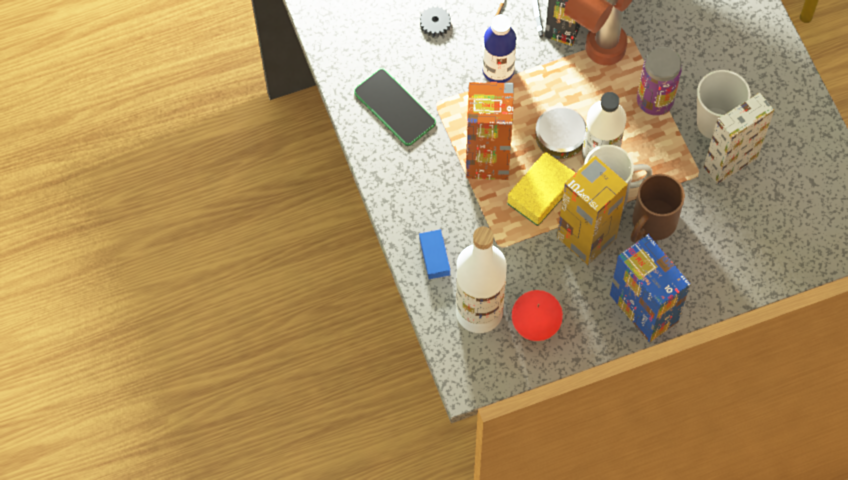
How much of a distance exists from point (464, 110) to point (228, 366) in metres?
0.968

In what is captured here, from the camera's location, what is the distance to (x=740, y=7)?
329.5 cm

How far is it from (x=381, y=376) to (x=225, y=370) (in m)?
0.321

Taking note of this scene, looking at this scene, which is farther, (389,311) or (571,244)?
(389,311)

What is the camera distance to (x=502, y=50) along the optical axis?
3.133 meters

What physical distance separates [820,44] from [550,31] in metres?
1.165

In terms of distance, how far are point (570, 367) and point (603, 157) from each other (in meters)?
0.349

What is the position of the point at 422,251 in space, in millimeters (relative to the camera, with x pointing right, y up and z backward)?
(-2, -19, -3103)

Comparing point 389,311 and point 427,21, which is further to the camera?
point 389,311

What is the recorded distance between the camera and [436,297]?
10.110ft

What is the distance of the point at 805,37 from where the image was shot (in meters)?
4.213

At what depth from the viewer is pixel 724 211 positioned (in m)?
3.139

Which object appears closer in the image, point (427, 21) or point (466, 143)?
point (466, 143)

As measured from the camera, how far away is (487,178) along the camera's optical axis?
3159 mm

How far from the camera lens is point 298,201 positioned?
13.325ft

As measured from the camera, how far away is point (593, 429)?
2.811 m

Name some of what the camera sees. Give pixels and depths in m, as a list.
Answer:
- bottle (499,51): 3.134 m

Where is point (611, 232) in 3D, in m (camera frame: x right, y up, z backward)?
(0.302, 0.012, -3.063)
